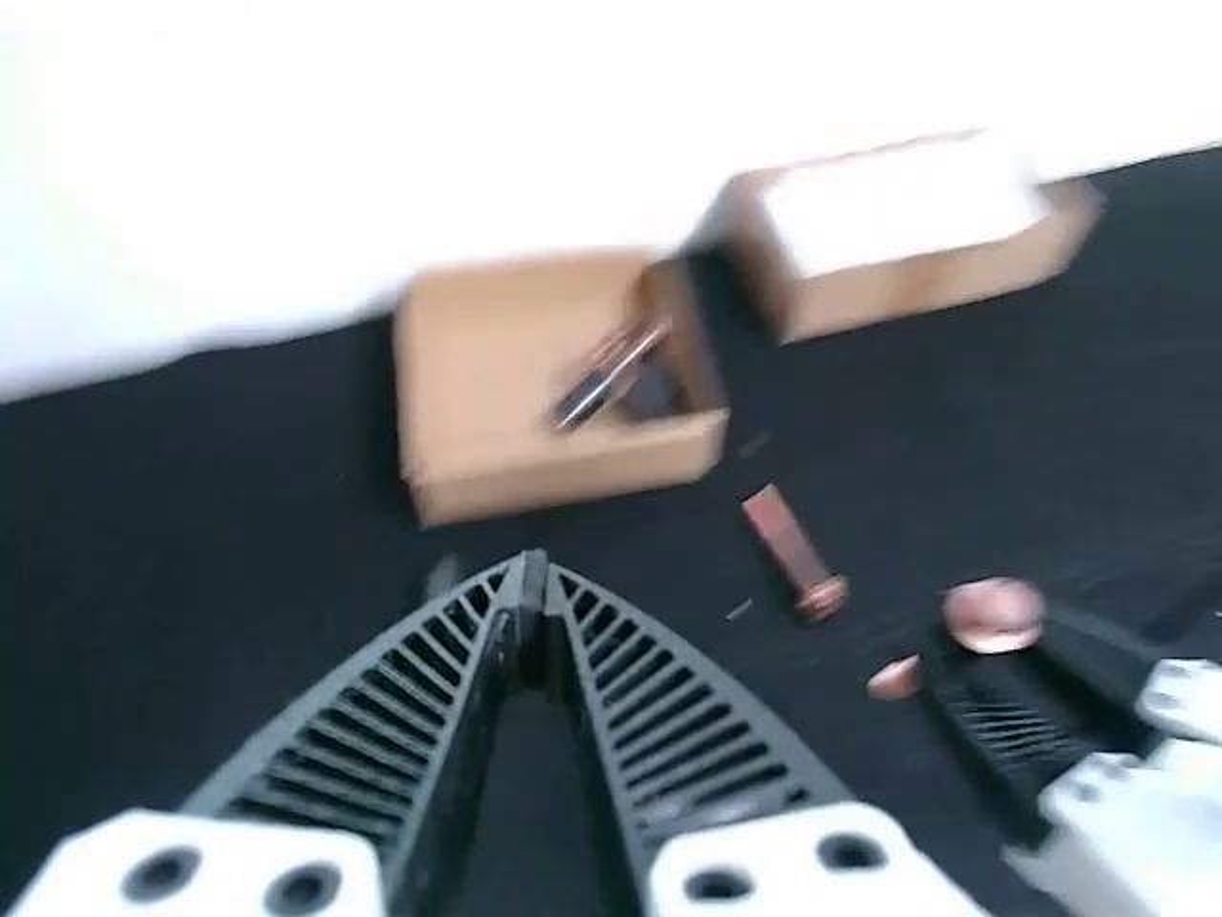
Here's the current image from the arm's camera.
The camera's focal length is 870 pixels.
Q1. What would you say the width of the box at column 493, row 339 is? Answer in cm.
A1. 17.8cm

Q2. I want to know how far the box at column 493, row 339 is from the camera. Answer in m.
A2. 0.530m

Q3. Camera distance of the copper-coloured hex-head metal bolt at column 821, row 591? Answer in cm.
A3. 42.4cm

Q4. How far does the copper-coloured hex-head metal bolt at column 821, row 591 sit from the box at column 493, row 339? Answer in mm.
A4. 244mm

